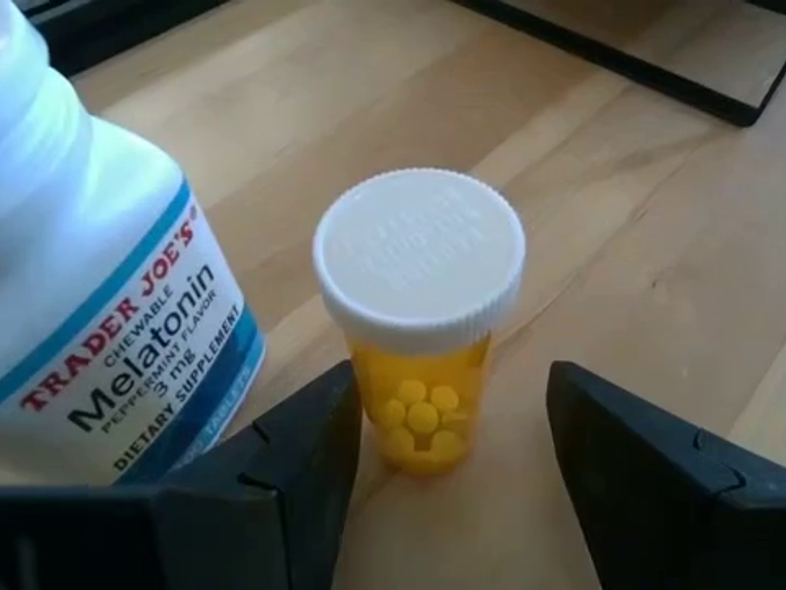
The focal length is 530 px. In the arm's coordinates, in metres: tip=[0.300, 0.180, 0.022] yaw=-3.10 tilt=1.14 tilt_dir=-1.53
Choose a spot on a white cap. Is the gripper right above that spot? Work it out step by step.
White cap: pixel (420, 320)
Going straight down, the gripper lands at: (455, 391)
Offset right in the picture ~ -0.008 m
Offset up in the picture ~ -0.021 m, ignoring height (the point only appears above the landing spot because of the viewpoint)
Picture right, in the arm's axes = (cos(yaw), sin(yaw)) = (cos(-3.10), sin(-3.10)) = (-0.999, -0.042)
Picture up, in the arm's axes = (-sin(yaw), cos(yaw)) = (0.042, -0.999)
Move = offset right * picture right + offset up * picture up = -0.008 * (-0.999, -0.042) + (-0.021) * (0.042, -0.999) = (0.007, 0.021) m
New position = tip + move = (0.300, 0.180) + (0.007, 0.021) = (0.307, 0.201) m
Distance to move = sqrt(0.007**2 + 0.021**2) = 0.022 m
Lined up (within 0.02 m)? 0.022 >= 0.02, so no
